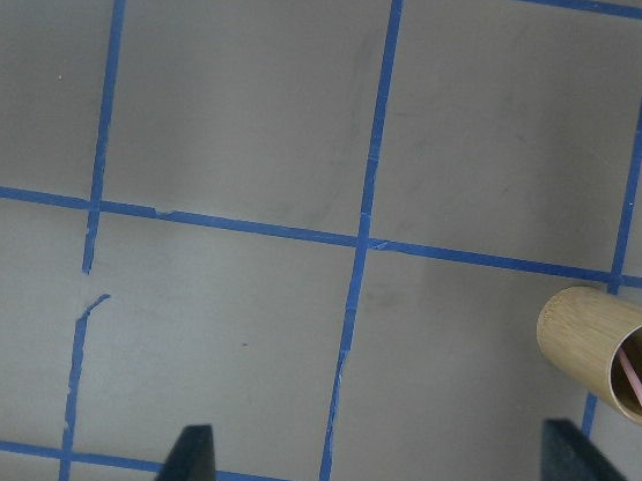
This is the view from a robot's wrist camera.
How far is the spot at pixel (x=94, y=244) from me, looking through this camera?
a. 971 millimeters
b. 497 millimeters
b

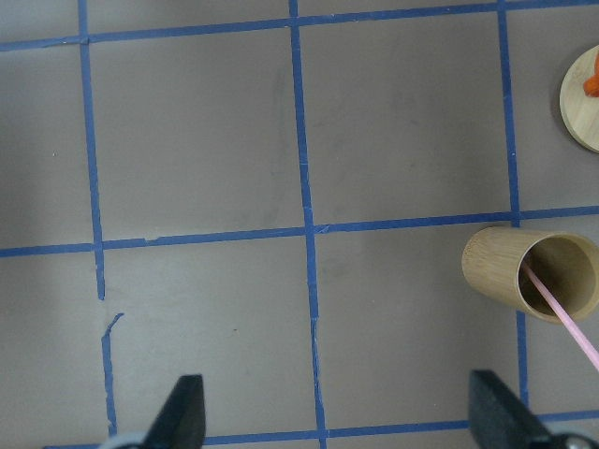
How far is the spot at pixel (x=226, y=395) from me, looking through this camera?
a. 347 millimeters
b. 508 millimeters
b

